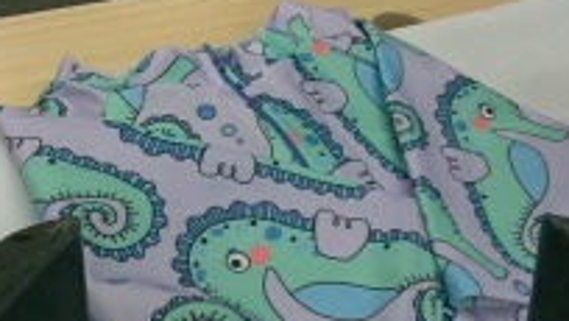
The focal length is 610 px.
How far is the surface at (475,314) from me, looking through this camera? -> 0.225 m.
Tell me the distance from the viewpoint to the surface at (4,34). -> 0.321 m.
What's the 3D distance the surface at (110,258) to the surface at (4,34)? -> 0.182 m.
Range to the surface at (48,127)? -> 0.238 m.
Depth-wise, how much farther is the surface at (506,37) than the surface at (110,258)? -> 0.190 m.
